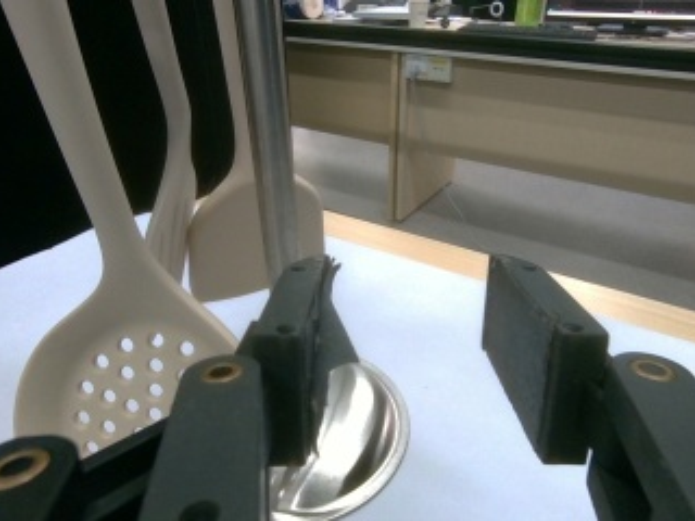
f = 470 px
### At what distance from the camera does point (5, 337) appear?
40.4cm

### Looking at this photo, would you say point (396, 61) is nearer to the camera than point (363, 452)?
No

### How far does the camera sit from point (72, 131)?
13.2cm

### Distance from point (72, 131) to point (574, 305)?
13.4cm

### Distance to point (224, 196) exceeds distance to point (574, 305) by how much?
18.7cm

